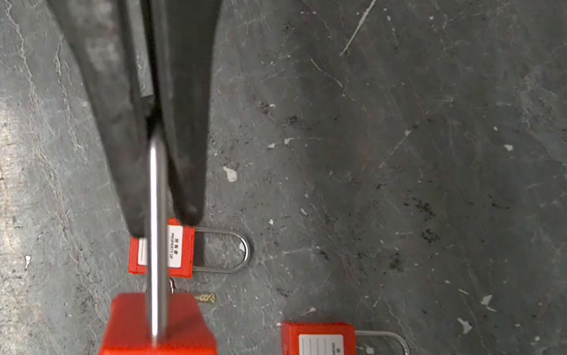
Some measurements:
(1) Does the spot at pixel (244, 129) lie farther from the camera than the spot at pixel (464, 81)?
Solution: no
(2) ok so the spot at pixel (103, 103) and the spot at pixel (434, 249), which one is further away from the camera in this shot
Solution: the spot at pixel (434, 249)
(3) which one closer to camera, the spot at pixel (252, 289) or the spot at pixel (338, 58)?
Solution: the spot at pixel (252, 289)
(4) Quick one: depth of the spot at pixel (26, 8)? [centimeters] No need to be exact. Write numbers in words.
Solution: thirty centimetres
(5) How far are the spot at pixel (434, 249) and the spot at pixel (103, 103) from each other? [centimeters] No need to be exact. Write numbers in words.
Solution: thirty-three centimetres
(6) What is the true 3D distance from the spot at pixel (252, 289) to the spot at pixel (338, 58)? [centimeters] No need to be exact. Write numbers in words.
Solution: eighteen centimetres
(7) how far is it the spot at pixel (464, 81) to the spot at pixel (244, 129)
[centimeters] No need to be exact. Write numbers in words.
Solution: eighteen centimetres
